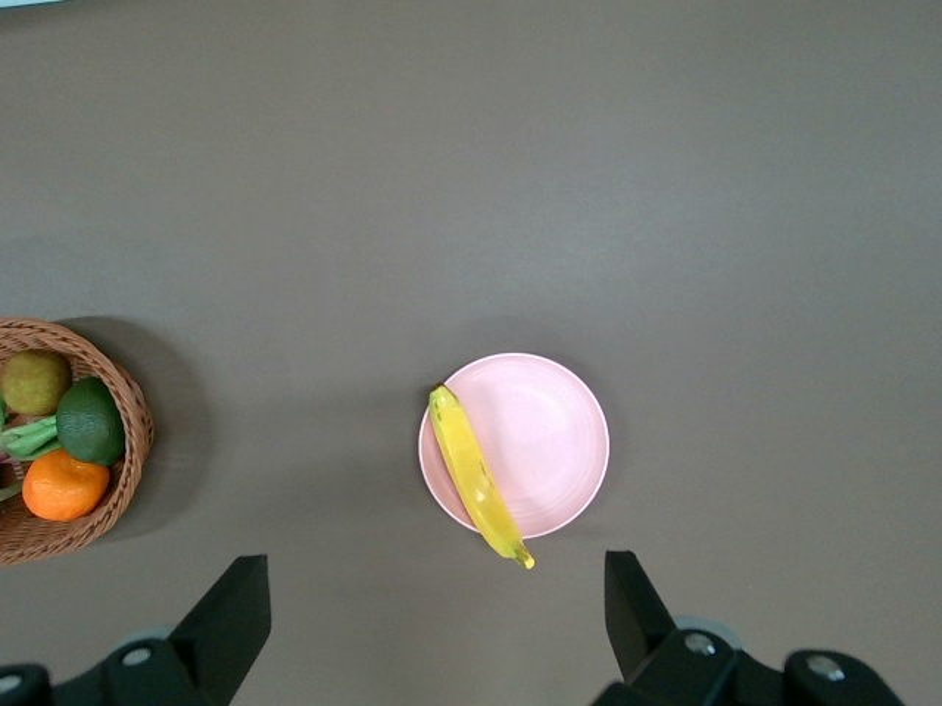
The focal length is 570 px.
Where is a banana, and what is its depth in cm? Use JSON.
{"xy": [480, 480], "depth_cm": 57.2}
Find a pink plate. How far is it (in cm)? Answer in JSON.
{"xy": [551, 434], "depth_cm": 60.4}
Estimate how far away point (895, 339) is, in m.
0.591
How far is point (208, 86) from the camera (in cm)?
59.1
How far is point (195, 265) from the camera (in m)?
0.608
